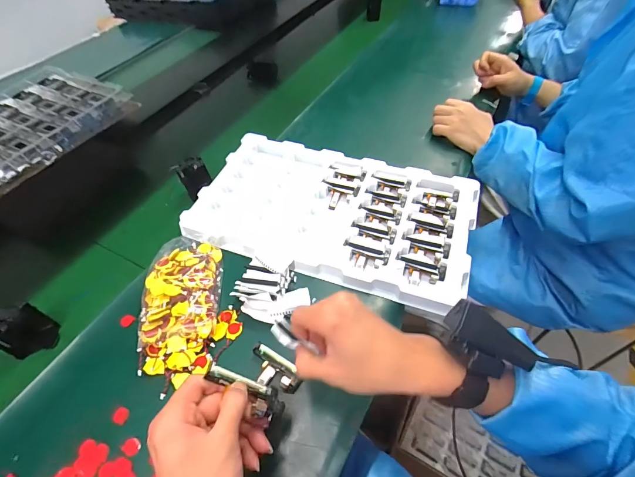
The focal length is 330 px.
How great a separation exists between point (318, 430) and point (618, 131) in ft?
1.650

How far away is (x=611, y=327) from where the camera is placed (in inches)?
24.89

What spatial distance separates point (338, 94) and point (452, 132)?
0.265 m

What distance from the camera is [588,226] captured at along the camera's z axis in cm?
45.3

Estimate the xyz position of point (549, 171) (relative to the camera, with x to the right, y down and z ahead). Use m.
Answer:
(0.362, -0.104, 0.518)

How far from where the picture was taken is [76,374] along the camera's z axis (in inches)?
15.62

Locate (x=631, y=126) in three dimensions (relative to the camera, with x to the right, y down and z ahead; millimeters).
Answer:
(372, -133, 393)

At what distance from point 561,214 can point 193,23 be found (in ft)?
4.005

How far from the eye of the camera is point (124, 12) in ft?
4.025

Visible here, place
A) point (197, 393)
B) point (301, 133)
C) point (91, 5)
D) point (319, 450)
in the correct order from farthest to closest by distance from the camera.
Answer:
1. point (91, 5)
2. point (301, 133)
3. point (319, 450)
4. point (197, 393)

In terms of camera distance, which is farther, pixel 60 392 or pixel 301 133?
pixel 301 133

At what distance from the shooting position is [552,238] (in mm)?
626

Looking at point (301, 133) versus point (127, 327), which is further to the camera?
point (301, 133)

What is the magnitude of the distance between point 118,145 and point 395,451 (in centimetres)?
84.2

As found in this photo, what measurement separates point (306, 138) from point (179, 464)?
22.95 inches

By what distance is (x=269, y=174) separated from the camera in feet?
1.986

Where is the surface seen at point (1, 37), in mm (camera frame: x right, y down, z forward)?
(-1763, -1121, 1850)

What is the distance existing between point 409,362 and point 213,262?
31.5cm

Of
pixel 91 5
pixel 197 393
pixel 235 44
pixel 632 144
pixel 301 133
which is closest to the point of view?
pixel 197 393

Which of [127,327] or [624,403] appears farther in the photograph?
[127,327]

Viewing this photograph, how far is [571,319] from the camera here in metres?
0.636

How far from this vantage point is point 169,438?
0.242 m

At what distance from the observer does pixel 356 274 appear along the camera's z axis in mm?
458
